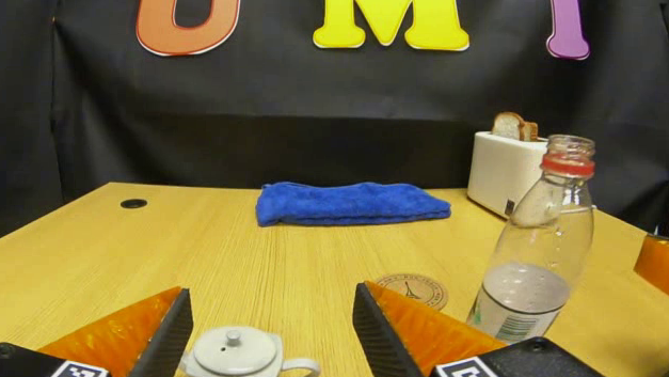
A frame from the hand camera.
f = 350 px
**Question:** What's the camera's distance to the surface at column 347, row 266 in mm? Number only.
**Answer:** 422

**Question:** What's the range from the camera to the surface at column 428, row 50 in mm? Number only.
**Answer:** 651

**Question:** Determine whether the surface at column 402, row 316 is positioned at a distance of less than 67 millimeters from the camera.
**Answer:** No.

